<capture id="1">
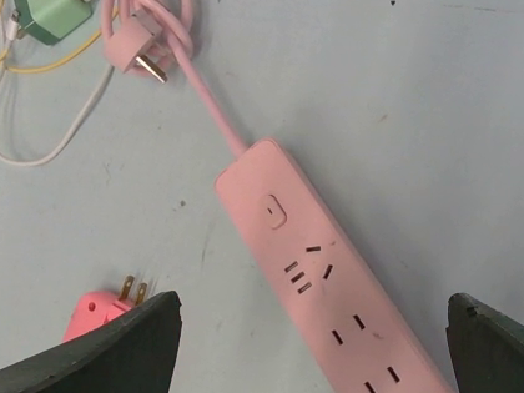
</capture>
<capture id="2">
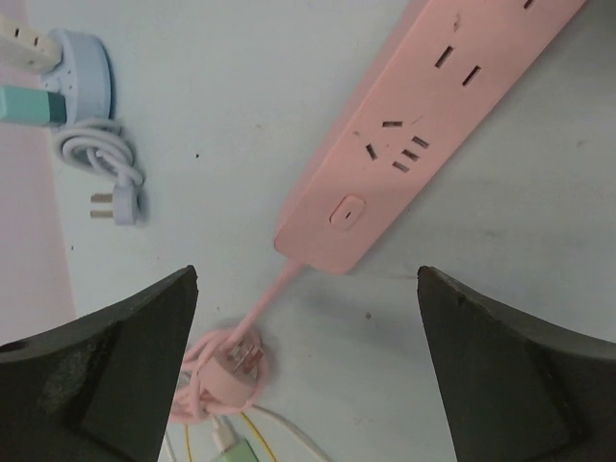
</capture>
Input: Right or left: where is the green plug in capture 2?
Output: Left
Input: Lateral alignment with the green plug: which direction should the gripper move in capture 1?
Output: Left
